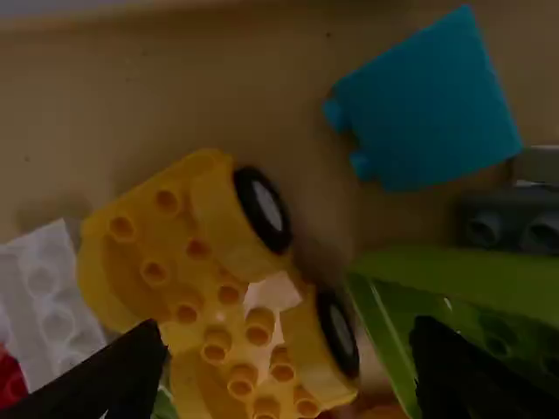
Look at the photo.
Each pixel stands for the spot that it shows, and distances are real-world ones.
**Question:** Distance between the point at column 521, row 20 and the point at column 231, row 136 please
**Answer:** Somewhere around 0.087 meters.

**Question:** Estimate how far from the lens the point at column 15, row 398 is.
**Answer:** About 0.127 meters from the camera.

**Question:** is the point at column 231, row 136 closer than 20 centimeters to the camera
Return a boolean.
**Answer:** true

